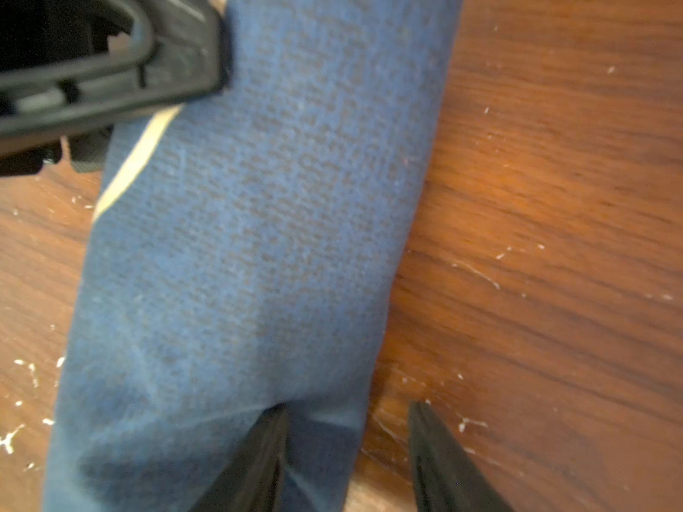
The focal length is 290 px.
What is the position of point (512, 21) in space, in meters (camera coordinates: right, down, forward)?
(0.061, -0.078, 0.106)

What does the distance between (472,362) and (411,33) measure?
9.2cm

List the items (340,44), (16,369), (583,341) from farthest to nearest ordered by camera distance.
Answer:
1. (16,369)
2. (583,341)
3. (340,44)

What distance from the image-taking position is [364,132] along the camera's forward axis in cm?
6.6

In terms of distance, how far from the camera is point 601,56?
3.93 inches

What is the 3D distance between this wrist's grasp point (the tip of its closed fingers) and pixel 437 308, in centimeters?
5.2

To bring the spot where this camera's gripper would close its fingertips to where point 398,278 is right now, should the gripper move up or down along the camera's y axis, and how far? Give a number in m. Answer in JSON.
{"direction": "up", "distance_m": 0.043}

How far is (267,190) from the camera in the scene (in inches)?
2.65

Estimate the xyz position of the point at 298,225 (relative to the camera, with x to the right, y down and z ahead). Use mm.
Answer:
(-11, -7, 70)

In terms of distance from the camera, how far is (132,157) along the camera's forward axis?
68mm

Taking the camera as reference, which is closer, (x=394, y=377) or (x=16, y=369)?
(x=394, y=377)

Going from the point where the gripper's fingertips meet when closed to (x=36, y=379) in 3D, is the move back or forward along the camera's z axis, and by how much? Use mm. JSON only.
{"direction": "forward", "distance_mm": 50}

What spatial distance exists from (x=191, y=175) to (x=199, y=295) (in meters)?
0.028

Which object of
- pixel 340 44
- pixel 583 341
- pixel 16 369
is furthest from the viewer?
pixel 16 369

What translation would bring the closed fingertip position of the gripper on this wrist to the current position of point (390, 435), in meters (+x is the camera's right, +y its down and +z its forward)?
(0.022, 0.010, 0.009)

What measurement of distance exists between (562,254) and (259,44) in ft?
0.350

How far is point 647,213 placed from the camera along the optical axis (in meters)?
0.095

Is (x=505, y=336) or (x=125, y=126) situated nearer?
(x=125, y=126)

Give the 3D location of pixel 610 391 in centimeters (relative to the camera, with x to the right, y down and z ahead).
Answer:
(8.3, 3.9, 9.3)

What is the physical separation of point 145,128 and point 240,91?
0.026 m

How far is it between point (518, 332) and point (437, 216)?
0.147 ft

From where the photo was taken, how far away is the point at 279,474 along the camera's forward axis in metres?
0.085

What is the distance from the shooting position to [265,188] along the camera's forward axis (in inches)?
2.65

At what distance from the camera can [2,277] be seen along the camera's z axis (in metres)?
0.154

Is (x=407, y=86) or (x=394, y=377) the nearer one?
(x=407, y=86)

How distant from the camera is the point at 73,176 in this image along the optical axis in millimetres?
148

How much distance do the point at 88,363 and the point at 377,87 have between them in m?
0.104
